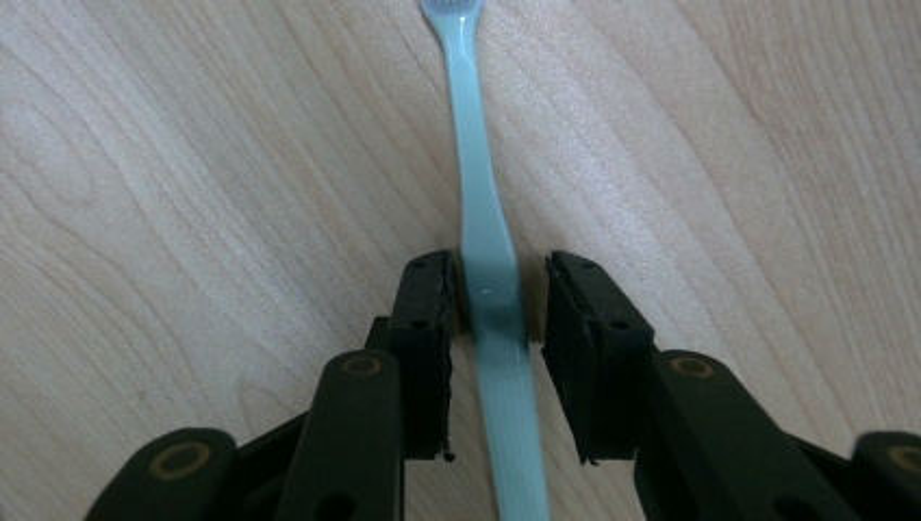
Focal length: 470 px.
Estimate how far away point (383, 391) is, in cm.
6.3
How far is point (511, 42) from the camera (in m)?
0.095
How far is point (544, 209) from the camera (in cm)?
10.4
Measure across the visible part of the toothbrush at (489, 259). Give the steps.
Real size ≈ 1.0 cm
Endpoints: (463, 263), (513, 256)
Apparent size = √((513 − 463)² + (263 − 256)²) = 50 px
